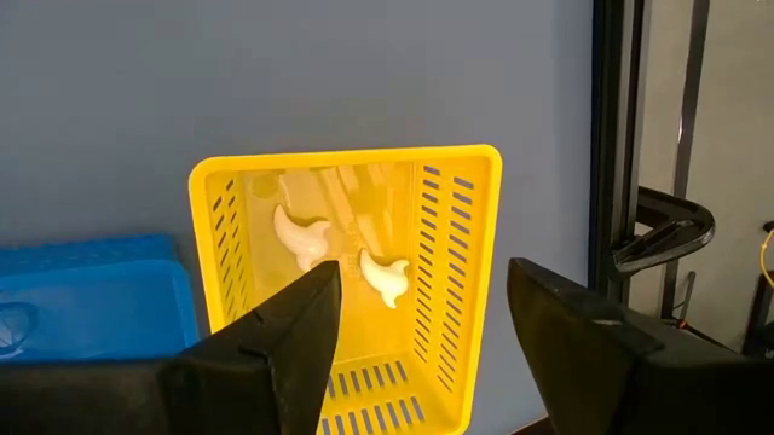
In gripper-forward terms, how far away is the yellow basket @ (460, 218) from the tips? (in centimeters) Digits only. 7.2
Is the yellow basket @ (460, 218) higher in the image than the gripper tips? yes
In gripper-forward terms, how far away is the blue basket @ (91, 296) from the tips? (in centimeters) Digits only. 5.4
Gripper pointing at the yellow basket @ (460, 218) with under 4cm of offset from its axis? yes
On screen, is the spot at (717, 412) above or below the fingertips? below
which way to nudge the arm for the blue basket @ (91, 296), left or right left
